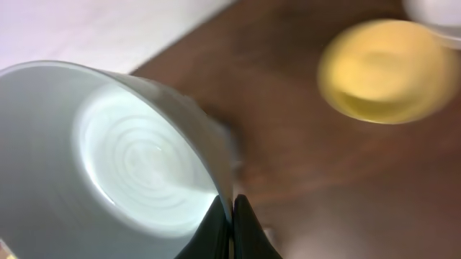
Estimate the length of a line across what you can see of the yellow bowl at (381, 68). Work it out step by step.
Physical span ≈ 13.1 cm
Edge pixels: (389, 19), (389, 124)
Span in pixels = 124 − 19 = 105 px
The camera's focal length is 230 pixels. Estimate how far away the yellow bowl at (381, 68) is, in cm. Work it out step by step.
Distance from the camera = focal length × physical span / span in pixels = 230 × 13.1 / 105 = 28.7 cm
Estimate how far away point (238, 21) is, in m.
0.404
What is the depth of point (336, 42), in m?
0.328
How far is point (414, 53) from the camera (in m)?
0.282
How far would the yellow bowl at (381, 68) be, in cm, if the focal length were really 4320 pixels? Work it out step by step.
Distance from the camera = focal length × physical span / span in pixels = 4320 × 13.1 / 105 = 539.0 cm
